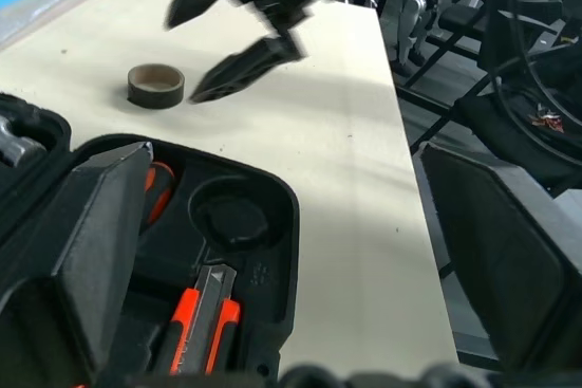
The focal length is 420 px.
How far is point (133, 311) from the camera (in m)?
0.187
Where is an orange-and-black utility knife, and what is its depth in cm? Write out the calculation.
Location: (195, 346)
Opposite edges: (174, 312), (235, 333)
Size in pixels = √((235 − 174)² + (333 − 312)²) = 65 px
Physical size ≈ 2.9 cm
Depth = focal length × physical size ÷ size in pixels = 420 × 2.9 ÷ 65 = 18.7 cm
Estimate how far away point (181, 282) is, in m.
0.202
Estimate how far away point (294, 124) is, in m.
0.370
